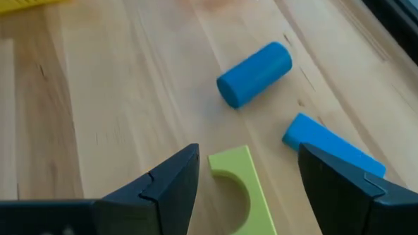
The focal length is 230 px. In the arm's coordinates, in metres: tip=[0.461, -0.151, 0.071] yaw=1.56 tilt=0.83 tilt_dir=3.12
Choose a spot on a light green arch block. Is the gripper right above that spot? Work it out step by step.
Light green arch block: pixel (256, 196)
Where the gripper would land: (245, 172)
Error right in the image ≈ 0.007 m
Error up in the image ≈ -0.015 m
Image right, in the arm's axes = (cos(yaw), sin(yaw)) = (cos(1.56), sin(1.56)) = (0.011, 1.000)
Image up, in the arm's axes = (-sin(yaw), cos(yaw)) = (-1.000, 0.011)
Move = error right · image right + error up · image up = 0.007 · (0.011, 1.000) + (-0.015) · (-1.000, 0.011) = (0.015, 0.007) m
Goal = tip + move = (0.461, -0.151) + (0.015, 0.007) = (0.476, -0.144) m
Length of the move = √(0.015² + 0.007²) = 0.017 m
Lined up (within 0.02 m)? 0.017 < 0.02, so yes
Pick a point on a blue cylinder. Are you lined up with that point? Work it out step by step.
Blue cylinder: pixel (255, 73)
Where the gripper would land: (245, 172)
Error right in the image ≈ 0.010 m
Error up in the image ≈ 0.079 m
Image right, in the arm's axes = (cos(yaw), sin(yaw)) = (cos(1.56), sin(1.56)) = (0.011, 1.000)
Image up, in the arm's axes = (-sin(yaw), cos(yaw)) = (-1.000, 0.011)
Move = error right · image right + error up · image up = 0.010 · (0.011, 1.000) + 0.079 · (-1.000, 0.011) = (-0.079, 0.011) m
Goal = tip + move = (0.461, -0.151) + (-0.079, 0.011) = (0.382, -0.140) m
Length of the move = √((-0.079)² + 0.011²) = 0.080 m
Lined up (within 0.02 m)? 0.080 ≥ 0.02, so no
